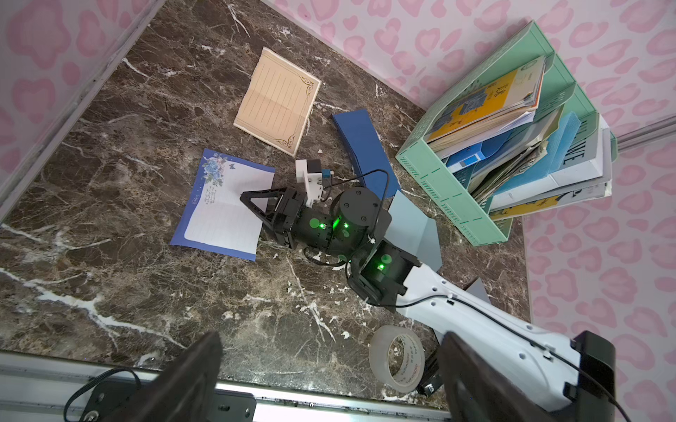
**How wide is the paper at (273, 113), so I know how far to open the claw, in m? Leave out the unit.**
0.131

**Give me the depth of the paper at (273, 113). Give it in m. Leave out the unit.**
0.488

